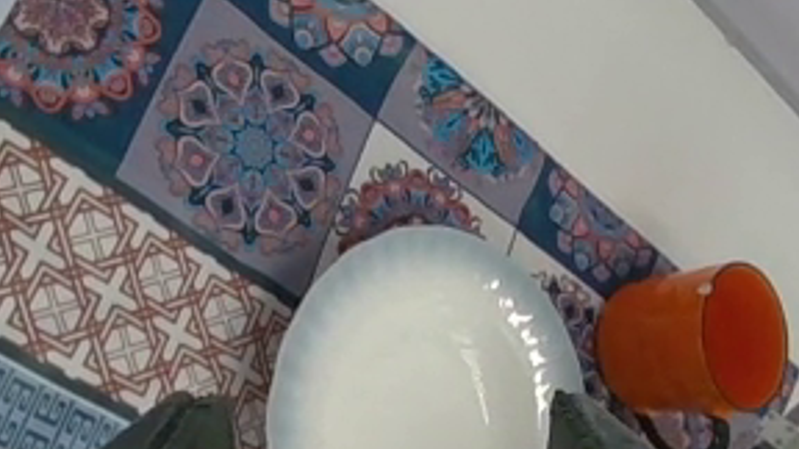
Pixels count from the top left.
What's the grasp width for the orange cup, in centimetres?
approx. 8.1 cm
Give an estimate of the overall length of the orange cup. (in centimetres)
approx. 11.7 cm
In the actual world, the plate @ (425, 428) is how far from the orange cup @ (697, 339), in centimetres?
approx. 16.8 cm
